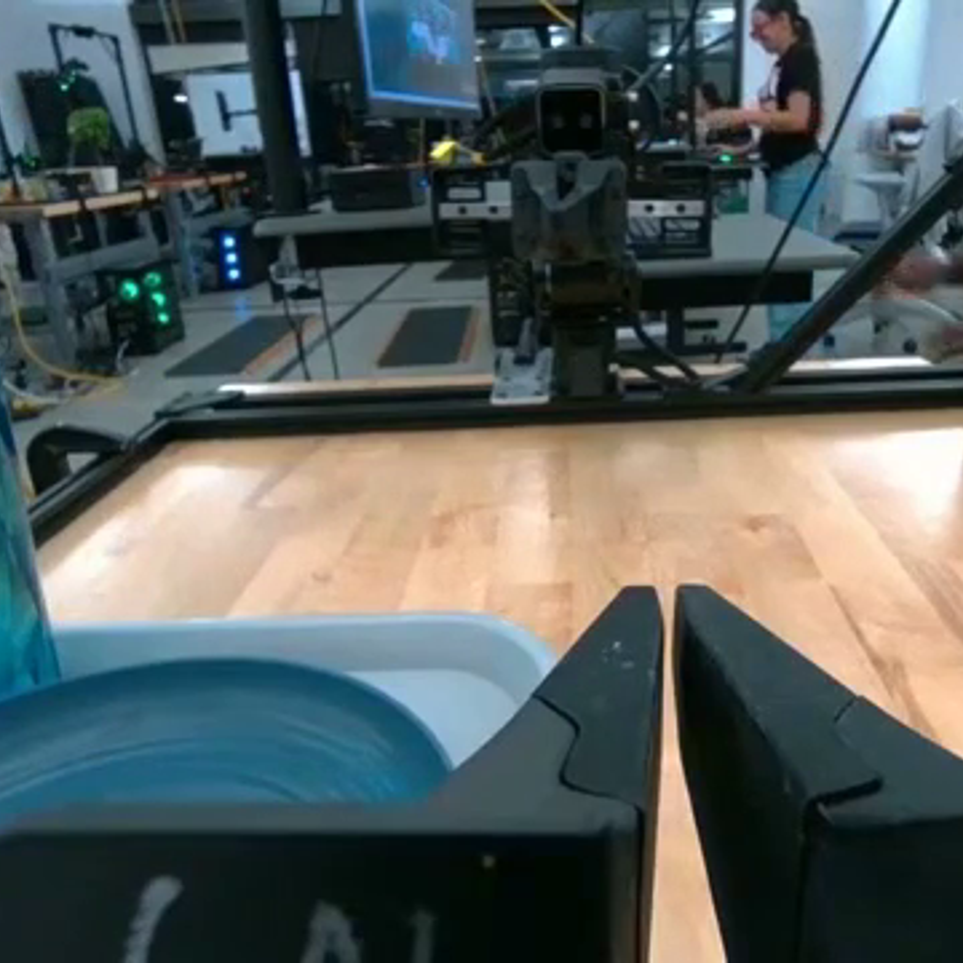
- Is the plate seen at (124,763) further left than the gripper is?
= yes
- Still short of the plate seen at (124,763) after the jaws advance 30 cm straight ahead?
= no
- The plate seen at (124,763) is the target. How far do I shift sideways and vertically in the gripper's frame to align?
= 19.7 cm to the left, then 16.8 cm down
